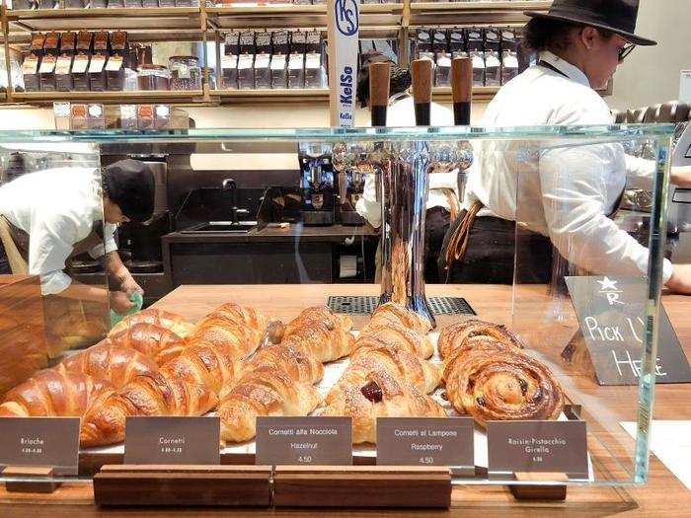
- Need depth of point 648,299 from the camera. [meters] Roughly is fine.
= 0.79
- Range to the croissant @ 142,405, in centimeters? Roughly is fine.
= 83
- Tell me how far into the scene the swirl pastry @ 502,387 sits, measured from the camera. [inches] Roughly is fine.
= 33
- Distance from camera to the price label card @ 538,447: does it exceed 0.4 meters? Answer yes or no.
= Yes
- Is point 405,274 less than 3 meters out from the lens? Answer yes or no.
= Yes
